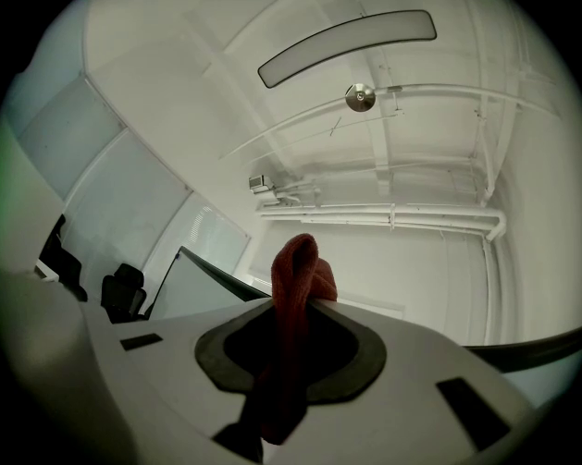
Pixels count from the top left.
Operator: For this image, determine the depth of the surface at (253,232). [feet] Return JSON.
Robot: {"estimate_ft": 8.2}
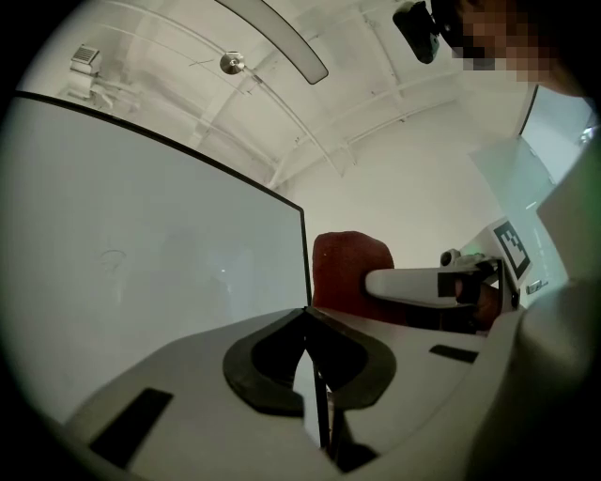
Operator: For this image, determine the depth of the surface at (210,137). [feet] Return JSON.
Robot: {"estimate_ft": 5.8}
